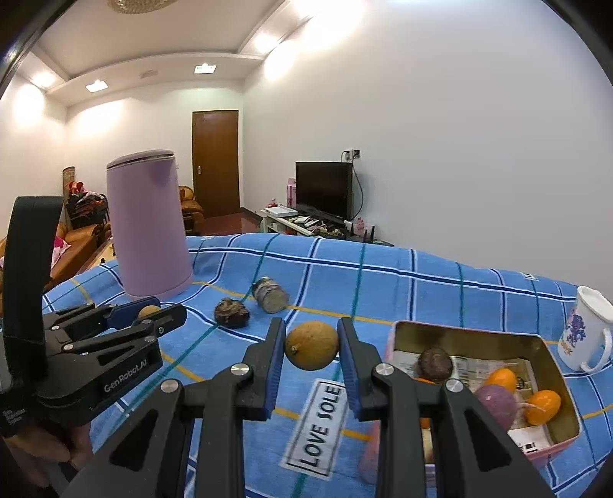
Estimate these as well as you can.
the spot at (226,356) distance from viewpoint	0.23 m
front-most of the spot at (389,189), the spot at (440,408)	the spot at (440,408)
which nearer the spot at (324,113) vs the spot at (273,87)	the spot at (324,113)
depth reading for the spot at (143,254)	0.29 m
